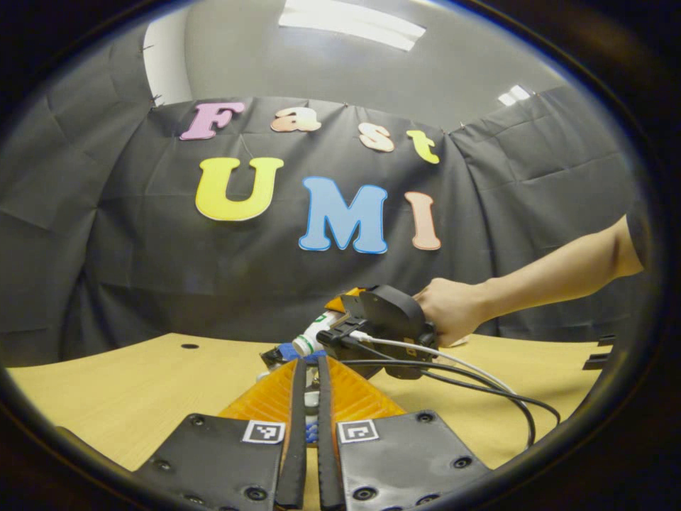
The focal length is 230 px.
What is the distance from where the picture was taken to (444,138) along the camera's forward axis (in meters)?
1.204

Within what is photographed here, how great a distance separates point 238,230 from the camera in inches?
30.08

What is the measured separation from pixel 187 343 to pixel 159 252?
39.1 centimetres

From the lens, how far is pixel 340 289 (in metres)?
0.841

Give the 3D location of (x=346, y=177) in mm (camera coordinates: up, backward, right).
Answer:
(380, -929, 32)

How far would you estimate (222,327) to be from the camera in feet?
2.348

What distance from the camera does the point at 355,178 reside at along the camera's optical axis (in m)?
0.940

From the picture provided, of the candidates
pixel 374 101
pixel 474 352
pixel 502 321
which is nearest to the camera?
pixel 474 352

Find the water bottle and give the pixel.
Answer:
(313,335)

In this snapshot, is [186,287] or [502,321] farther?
[502,321]

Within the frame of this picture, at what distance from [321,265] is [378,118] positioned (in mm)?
1040

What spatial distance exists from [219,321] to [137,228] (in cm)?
53.0

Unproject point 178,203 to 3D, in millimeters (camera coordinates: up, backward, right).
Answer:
(235, -695, -612)

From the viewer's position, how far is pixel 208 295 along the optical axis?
0.704m

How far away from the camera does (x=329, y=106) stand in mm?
1038

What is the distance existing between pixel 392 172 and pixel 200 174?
0.853m

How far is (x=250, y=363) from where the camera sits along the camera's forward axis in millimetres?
512

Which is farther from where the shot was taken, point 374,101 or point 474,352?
point 374,101
